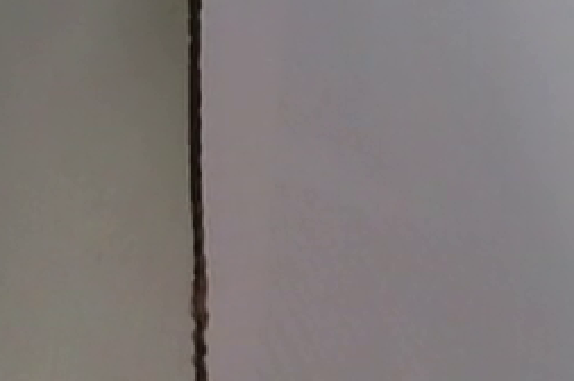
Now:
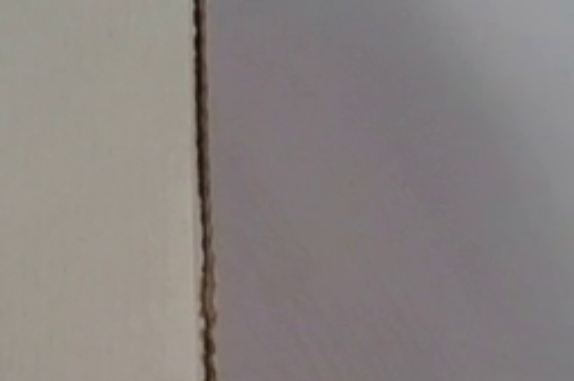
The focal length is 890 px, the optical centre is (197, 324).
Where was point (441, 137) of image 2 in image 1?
[376, 32]
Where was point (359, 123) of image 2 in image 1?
[289, 17]
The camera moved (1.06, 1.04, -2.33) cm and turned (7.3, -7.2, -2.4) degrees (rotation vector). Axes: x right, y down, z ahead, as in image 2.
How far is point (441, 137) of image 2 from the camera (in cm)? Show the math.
In image 1: (376, 32)
Lens distortion: small
Corrected for the turn = (376, 32) rotated by (-7.3, 7.2, 2.4) degrees = (498, 156)
Shift in x = 498 − 441 = 57 px
Pixels from centre = 498 − 197 = 301 px
Depth = (focal length × move right − pixels from centre × move ahead) ÷ shift = (890 × 1.06 − 301 × (-2.33)) ÷ 57 = (943.4 − (-701.33)) ÷ 57 = 1644.73 ÷ 57 = 28.9 cm
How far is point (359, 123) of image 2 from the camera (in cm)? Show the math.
In image 1: (289, 17)
Lens distortion: small
Corrected for the turn = (289, 17) rotated by (-7.3, 7.2, 2.4) degrees = (409, 140)
Shift in x = 409 − 359 = 50 px
Pixels from centre = 409 − 197 = 212 px
Depth = (focal length × move right − pixels from centre × move ahead) ÷ shift = (890 × 1.06 − 212 × (-2.33)) ÷ 50 = (943.4 − (-493.96)) ÷ 50 = 1437.36 ÷ 50 = 28.7 cm
